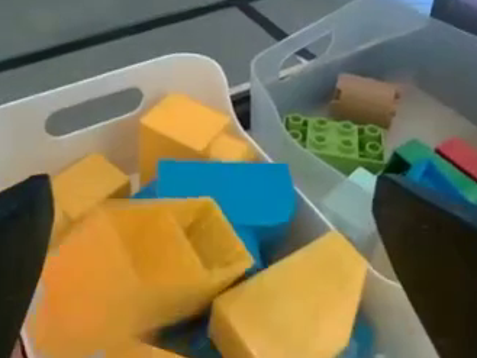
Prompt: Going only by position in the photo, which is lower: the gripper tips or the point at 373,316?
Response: The point at 373,316 is lower in the photo.

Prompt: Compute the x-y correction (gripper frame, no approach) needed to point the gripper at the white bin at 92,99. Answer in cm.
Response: Shift 5.6 cm to the left and 2.1 cm down.

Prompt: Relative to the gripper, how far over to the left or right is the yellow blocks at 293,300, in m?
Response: Best guess: 0.033 m to the right.

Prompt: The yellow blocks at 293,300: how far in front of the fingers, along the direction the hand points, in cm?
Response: The yellow blocks at 293,300 is 4.6 cm ahead.

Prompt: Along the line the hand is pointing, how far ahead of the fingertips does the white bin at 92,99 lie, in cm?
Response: Still 14.0 cm.

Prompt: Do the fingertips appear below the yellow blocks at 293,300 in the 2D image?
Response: No.

